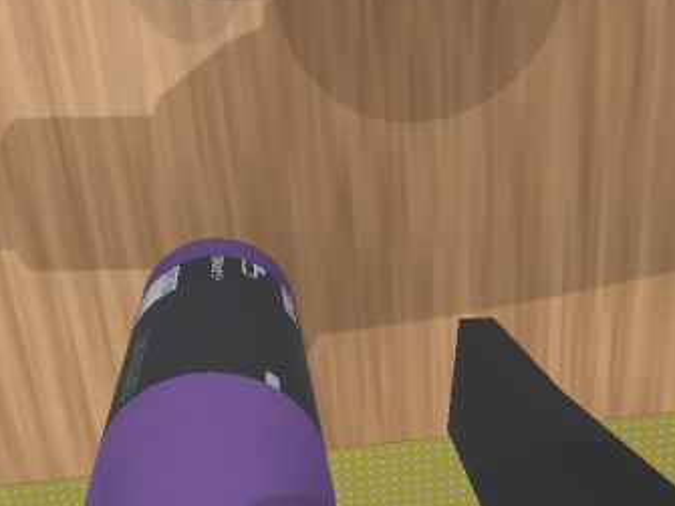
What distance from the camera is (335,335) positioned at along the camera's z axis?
222 millimetres

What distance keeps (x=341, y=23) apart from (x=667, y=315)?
0.137m

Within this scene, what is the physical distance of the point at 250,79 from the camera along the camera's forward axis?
0.624 feet

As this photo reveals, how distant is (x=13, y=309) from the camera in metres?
0.203

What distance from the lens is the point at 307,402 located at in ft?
0.475

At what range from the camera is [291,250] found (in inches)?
8.25

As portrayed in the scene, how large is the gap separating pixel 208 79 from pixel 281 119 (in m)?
0.023

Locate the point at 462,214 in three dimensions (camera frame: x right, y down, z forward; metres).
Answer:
(0.036, -0.011, 0.213)

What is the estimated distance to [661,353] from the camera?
24.0 cm

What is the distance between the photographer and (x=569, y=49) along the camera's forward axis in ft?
0.659

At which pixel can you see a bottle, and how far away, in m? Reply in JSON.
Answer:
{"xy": [212, 442], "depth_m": 0.117}

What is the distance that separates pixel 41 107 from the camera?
184mm

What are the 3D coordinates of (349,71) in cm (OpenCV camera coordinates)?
(0.3, -5.0, 19.4)
